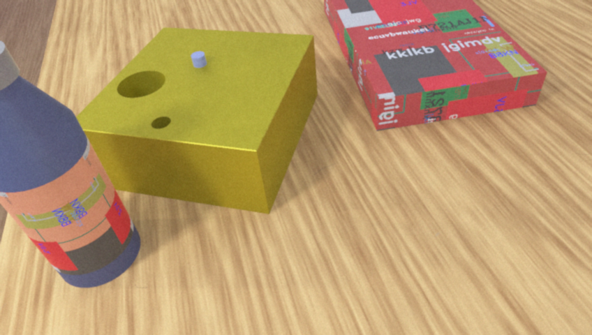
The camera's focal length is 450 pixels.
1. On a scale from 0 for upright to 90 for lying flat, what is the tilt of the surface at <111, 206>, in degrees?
0 deg
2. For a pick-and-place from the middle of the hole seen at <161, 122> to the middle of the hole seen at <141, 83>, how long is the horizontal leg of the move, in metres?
0.06 m
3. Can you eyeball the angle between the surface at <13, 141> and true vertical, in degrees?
25 deg
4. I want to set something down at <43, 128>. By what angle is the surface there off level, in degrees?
65 deg
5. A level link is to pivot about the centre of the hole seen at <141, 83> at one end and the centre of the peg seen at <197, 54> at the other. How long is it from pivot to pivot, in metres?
0.05 m
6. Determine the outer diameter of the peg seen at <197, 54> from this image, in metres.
0.01 m
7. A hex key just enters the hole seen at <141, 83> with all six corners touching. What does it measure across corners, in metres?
0.04 m
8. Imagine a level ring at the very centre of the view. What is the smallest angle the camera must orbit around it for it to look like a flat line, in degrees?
44 deg
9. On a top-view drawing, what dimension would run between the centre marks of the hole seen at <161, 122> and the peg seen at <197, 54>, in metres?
0.07 m
